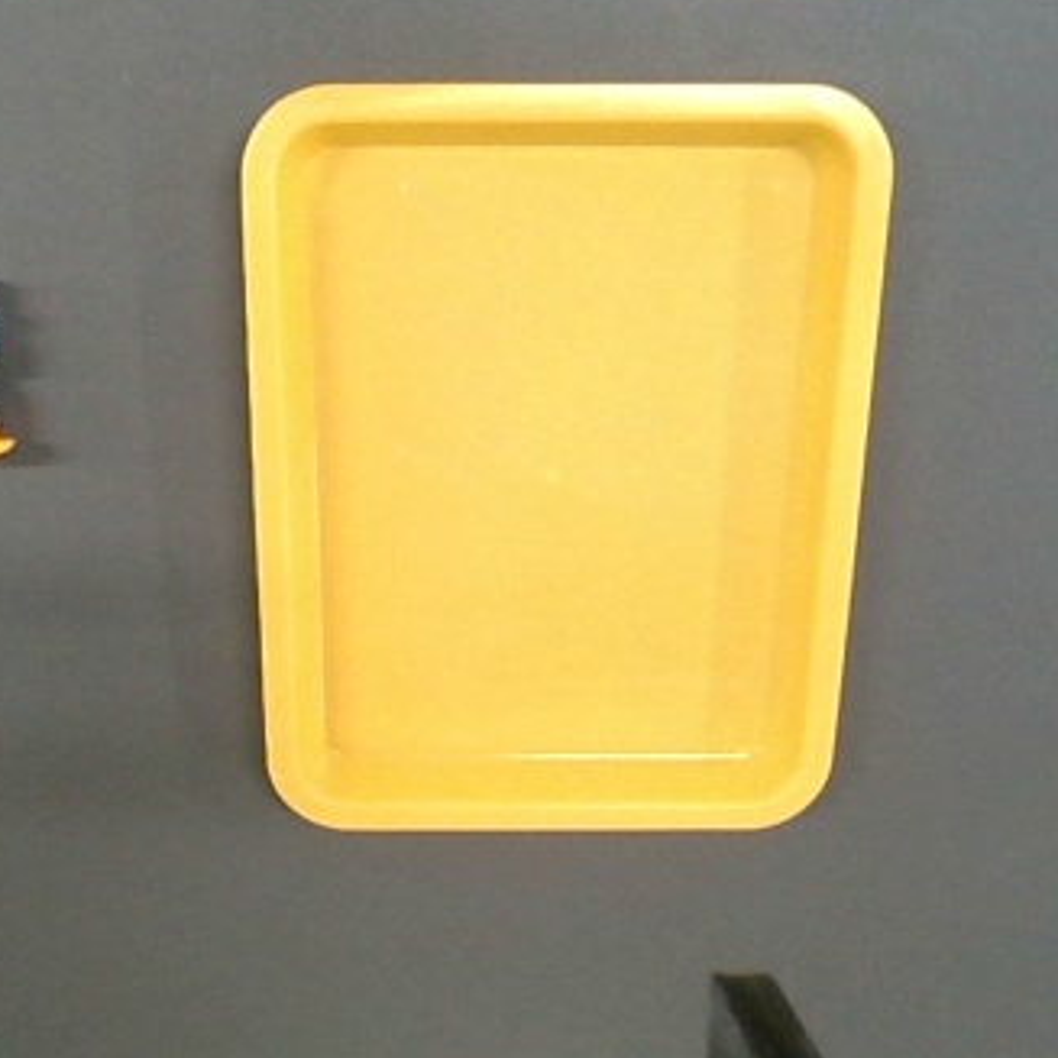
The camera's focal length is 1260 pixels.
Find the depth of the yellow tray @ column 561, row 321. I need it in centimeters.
55.0
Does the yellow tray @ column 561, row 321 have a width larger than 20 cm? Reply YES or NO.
YES
